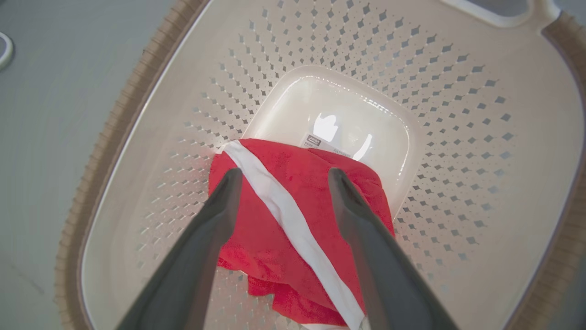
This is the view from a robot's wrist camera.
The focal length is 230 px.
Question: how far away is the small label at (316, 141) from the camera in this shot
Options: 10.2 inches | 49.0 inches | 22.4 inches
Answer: 10.2 inches

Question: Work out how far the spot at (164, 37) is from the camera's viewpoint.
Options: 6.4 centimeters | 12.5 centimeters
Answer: 12.5 centimeters

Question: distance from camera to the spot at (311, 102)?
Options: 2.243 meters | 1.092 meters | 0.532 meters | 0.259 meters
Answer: 0.259 meters

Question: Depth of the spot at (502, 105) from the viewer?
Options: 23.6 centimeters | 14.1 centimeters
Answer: 14.1 centimeters

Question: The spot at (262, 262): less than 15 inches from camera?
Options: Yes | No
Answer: Yes

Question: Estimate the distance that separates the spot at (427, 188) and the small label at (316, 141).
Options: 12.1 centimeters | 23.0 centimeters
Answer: 12.1 centimeters

